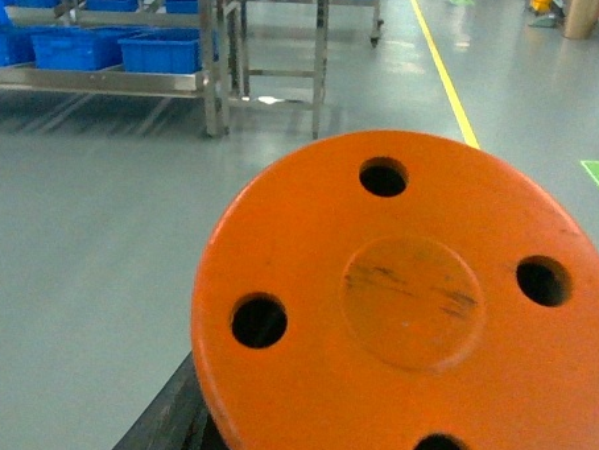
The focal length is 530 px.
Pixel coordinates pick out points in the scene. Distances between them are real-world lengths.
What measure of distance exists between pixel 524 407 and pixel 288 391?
0.033 meters

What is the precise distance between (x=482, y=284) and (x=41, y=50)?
2.794 meters

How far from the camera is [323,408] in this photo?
7.6 centimetres

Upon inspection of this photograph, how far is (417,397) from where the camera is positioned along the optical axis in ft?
0.251

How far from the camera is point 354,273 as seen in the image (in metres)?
0.084

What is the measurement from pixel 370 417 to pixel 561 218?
0.142 ft

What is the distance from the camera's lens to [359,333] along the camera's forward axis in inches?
3.18

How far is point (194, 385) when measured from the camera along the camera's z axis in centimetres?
8.3

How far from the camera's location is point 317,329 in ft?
0.267

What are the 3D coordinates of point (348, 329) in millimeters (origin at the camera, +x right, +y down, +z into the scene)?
(7, 16, 81)

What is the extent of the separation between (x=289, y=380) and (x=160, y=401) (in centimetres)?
2.2

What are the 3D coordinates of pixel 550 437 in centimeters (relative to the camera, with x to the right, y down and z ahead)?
(3.4, 2.9, 7.4)

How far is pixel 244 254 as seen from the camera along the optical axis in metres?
0.084

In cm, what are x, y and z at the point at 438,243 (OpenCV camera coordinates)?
(2.2, 0.3, 8.4)

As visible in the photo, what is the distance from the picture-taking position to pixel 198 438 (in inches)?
3.03

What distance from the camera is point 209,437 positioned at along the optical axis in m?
0.080
